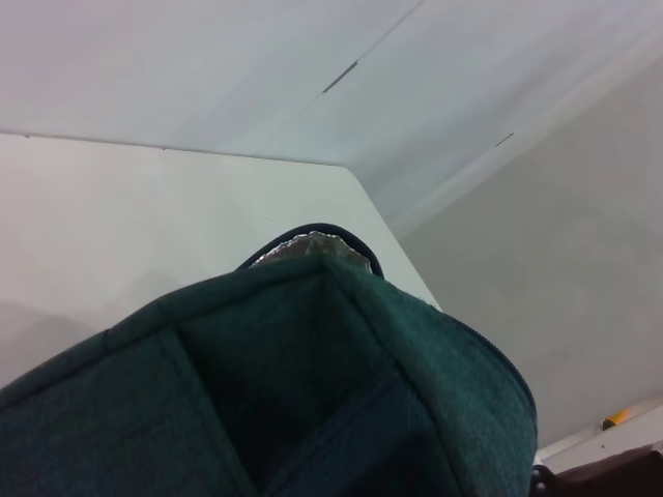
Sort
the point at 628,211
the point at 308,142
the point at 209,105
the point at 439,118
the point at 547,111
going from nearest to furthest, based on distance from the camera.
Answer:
the point at 209,105 < the point at 308,142 < the point at 439,118 < the point at 547,111 < the point at 628,211

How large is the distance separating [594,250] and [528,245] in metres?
0.148

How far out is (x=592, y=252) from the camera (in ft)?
5.006

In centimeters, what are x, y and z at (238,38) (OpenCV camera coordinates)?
(-6.1, -15.1, 45.0)

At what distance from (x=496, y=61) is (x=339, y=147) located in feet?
0.725

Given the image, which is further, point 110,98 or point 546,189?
point 546,189

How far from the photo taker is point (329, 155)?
783 mm

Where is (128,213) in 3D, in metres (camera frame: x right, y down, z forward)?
(-0.143, -0.028, 0.464)

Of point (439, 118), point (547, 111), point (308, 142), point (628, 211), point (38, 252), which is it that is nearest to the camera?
point (38, 252)

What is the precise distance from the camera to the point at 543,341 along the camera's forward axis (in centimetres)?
162.6

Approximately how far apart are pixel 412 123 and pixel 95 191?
0.489m

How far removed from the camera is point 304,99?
0.595 metres

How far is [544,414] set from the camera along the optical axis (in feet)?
5.487

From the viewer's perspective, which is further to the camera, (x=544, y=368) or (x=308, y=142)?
(x=544, y=368)

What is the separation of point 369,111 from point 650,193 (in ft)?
3.306

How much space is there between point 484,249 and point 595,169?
1.051 ft

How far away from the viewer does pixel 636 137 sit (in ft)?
4.715

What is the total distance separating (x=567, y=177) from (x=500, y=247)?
0.232 metres

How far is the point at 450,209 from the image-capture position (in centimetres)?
163.1

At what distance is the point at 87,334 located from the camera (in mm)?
374

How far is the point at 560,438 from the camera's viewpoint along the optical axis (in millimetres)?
1673

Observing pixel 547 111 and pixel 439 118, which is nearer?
pixel 439 118

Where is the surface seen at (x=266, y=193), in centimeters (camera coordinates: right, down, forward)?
(-6.0, -6.0, 64.9)
